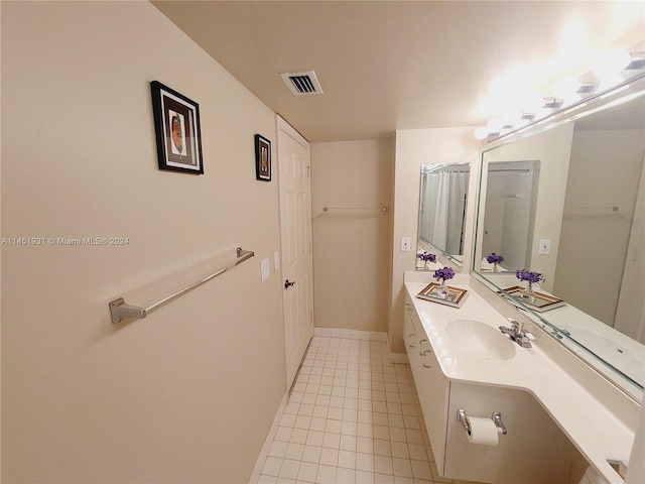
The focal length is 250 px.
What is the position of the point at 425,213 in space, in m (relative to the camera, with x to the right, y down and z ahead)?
(0.91, -0.25, 2.20)

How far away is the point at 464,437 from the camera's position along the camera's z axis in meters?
1.18

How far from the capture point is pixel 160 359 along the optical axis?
0.79 metres

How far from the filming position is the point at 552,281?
123 cm

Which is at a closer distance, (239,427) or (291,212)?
(239,427)

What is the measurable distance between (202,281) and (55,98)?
0.56 metres

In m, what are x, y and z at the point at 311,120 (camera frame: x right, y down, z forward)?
(-0.08, -0.89, 1.84)

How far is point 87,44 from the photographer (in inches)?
22.6

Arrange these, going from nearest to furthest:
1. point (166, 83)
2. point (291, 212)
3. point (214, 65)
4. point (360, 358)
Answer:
point (166, 83) → point (214, 65) → point (291, 212) → point (360, 358)

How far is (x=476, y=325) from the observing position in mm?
1593

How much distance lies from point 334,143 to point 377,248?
1.16 m

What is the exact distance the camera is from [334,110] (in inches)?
63.5

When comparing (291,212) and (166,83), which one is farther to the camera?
(291,212)

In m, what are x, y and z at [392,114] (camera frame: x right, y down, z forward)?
(0.48, -0.87, 1.71)

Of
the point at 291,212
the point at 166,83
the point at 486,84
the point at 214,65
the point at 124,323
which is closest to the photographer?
the point at 124,323

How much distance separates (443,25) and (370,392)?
2.35 metres

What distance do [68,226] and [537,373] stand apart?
1.73m

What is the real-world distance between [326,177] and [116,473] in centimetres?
240

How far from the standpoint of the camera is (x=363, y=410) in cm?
193

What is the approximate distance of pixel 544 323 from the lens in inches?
50.2

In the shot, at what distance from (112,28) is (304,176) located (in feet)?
5.96

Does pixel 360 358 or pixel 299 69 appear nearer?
pixel 299 69

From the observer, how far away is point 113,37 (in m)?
0.64
